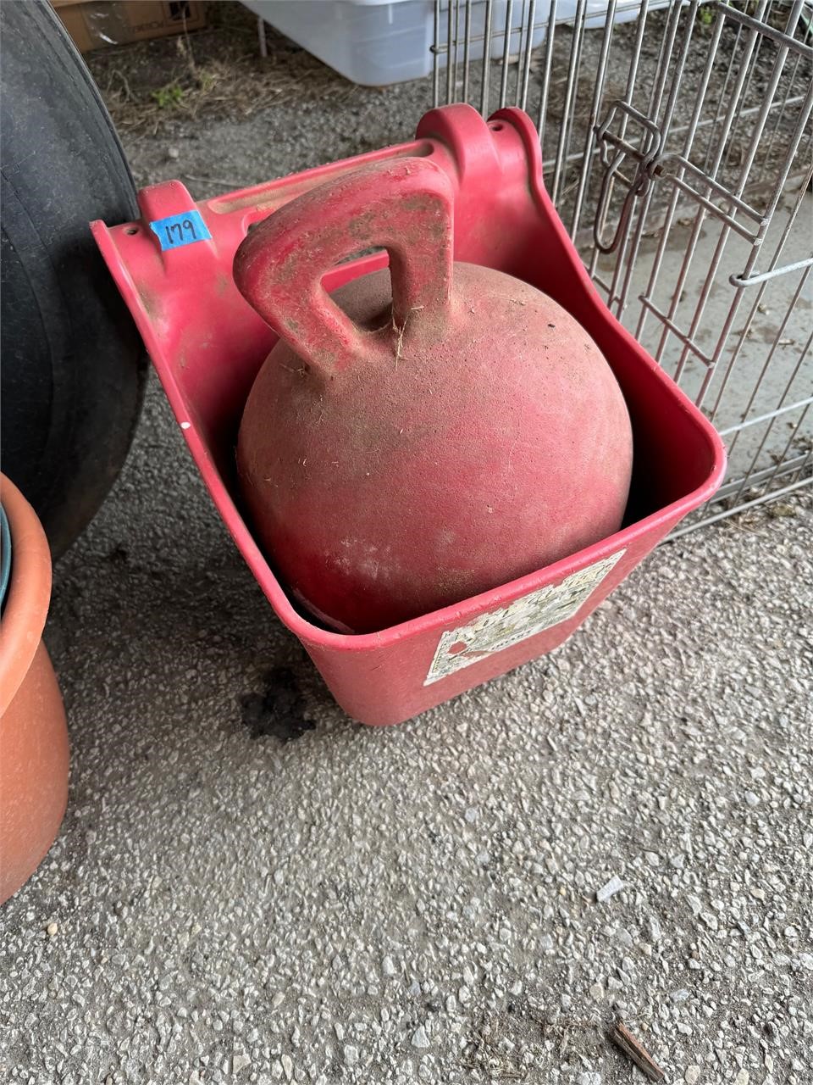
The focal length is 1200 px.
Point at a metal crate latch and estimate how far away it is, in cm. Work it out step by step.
Position in the image: (614, 165)
Endpoints: (606, 253), (635, 108)
Size in the image = sqrt((635 - 606)**2 + (253 - 108)**2) = 148 px
Physical size ~ 10.8 cm
Distance from the camera = focal length * physical size / size in the image = 1200 * 10.8 / 148 = 87.6 cm
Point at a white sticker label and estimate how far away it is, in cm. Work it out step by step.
Position in the image: (517, 620)
Endpoints: (424, 682), (623, 553)
Size in the image = sqrt((623 - 424)**2 + (682 - 553)**2) = 237 px
Physical size ~ 15.6 cm
Distance from the camera = focal length * physical size / size in the image = 1200 * 15.6 / 237 = 79.0 cm
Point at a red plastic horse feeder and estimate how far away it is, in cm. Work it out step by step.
Position in the image: (240, 344)
Endpoints: (176, 183), (596, 604)
Size in the image = sqrt((596 - 176)**2 + (604 - 183)**2) = 595 px
Physical size ~ 41.0 cm
Distance from the camera = focal length * physical size / size in the image = 1200 * 41.0 / 595 = 82.7 cm
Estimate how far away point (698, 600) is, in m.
1.03
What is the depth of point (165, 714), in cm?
95.2
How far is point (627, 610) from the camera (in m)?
1.02
